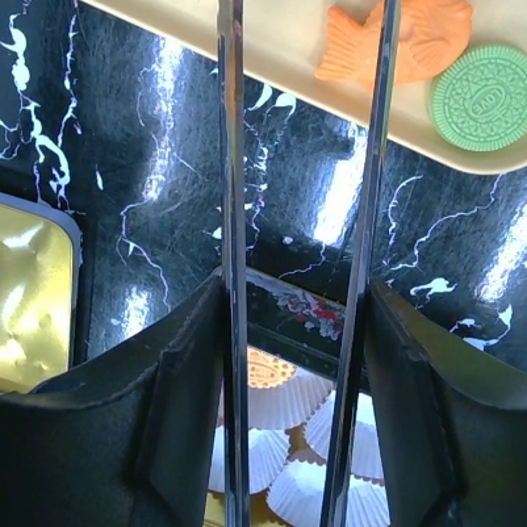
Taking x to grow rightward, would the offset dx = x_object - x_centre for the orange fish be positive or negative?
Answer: positive
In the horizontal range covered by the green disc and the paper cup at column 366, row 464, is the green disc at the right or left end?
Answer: right
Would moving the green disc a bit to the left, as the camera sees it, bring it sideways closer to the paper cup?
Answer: yes
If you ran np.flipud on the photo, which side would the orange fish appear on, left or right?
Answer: right
